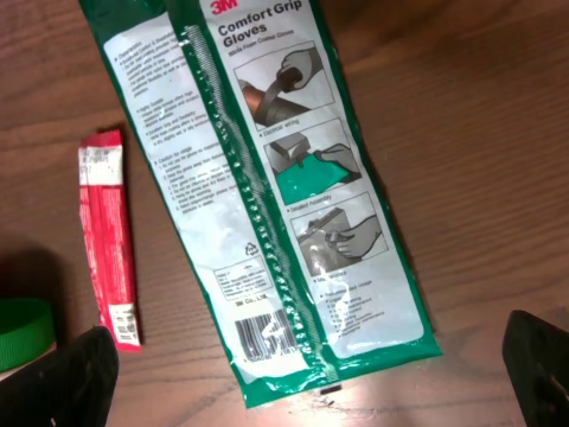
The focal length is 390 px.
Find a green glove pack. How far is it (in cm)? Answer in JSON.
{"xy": [223, 67], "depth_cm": 22.4}
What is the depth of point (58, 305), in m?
0.281
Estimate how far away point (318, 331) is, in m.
0.248
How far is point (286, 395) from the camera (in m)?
0.263
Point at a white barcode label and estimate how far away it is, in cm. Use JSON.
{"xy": [268, 342], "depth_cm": 25.4}
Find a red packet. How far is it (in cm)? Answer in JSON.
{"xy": [102, 150], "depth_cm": 24.6}
